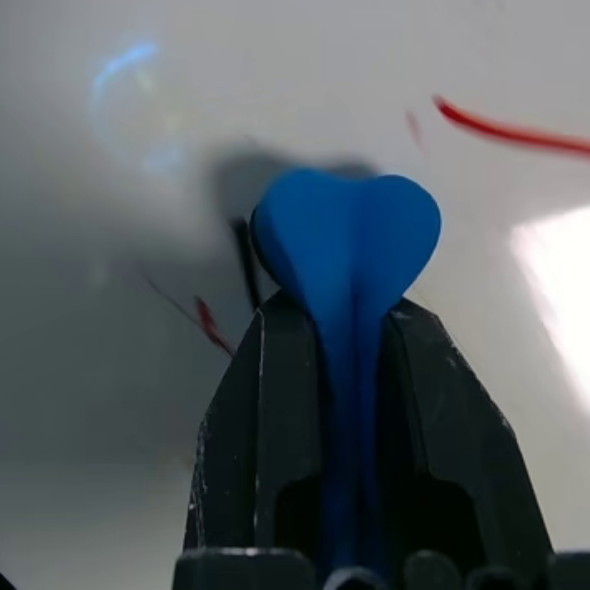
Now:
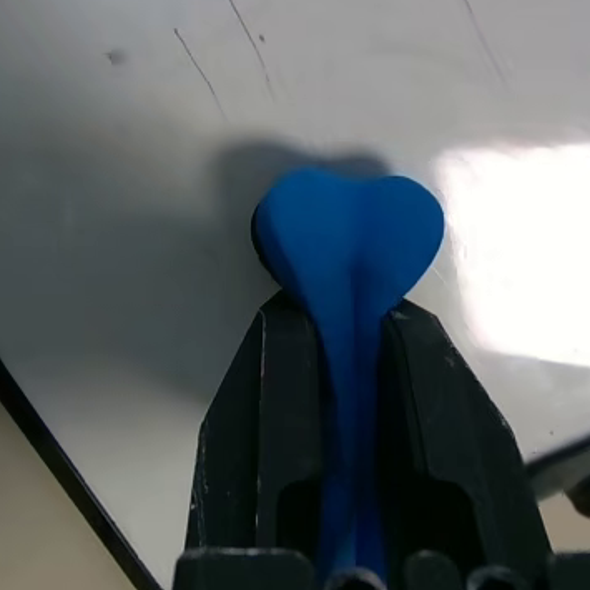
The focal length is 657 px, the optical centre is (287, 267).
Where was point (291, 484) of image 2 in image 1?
on the gripper
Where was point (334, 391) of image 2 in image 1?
on the gripper
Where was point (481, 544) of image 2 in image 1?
on the gripper
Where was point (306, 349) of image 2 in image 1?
on the gripper
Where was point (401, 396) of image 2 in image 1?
on the gripper
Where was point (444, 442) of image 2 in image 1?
on the gripper
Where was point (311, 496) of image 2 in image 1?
on the gripper
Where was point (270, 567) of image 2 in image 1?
on the gripper
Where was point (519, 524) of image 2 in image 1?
on the gripper
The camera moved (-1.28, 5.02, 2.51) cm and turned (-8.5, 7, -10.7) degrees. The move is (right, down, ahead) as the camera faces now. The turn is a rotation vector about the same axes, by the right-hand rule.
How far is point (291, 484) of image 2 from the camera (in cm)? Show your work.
Match in image 1: it moves with the camera, so can't triangulate
Estimated depth ≈ 7.7 cm
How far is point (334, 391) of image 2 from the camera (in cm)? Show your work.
Match in image 1: it moves with the camera, so can't triangulate
Estimated depth ≈ 10.4 cm
